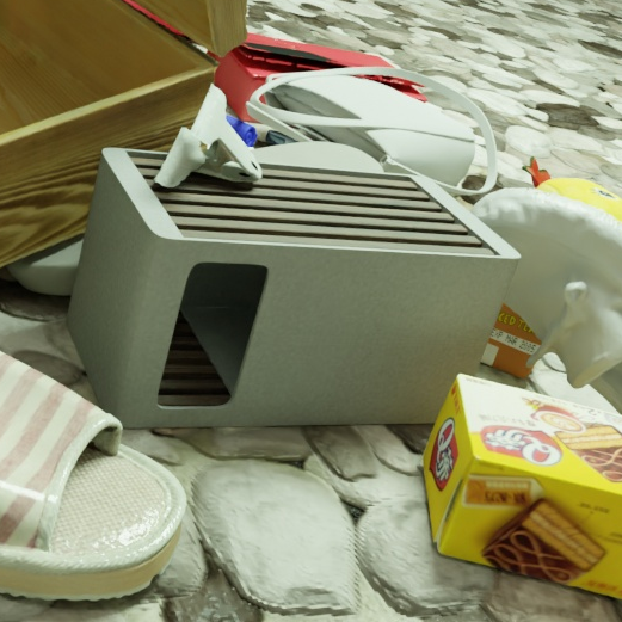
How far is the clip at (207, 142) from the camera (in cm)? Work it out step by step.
Opposite edges: (154, 177), (261, 176)
Real size across the line of sight ≈ 6.2 cm
Size in the image = √((261 - 154)² + (177 - 176)²) = 107 px
Focal length ≈ 1100 px
Distance from the camera = focal length × real size / size in the image = 1100 × 6.2 / 107 = 63.7 cm
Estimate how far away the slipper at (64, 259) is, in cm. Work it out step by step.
Opposite edges: (16, 281), (349, 148)
Real size across the line of sight ≈ 24.5 cm
Size in the image = √((349 - 16)² + (281 - 148)²) = 359 px
Distance from the camera = focal length × real size / size in the image = 1100 × 24.5 / 359 = 75.1 cm
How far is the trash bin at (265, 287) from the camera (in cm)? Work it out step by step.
Opposite edges: (73, 284), (494, 321)
Real size across the line of sight ≈ 25.2 cm
Size in the image = √((494 - 73)² + (321 - 284)²) = 423 px
Distance from the camera = focal length × real size / size in the image = 1100 × 25.2 / 423 = 65.5 cm
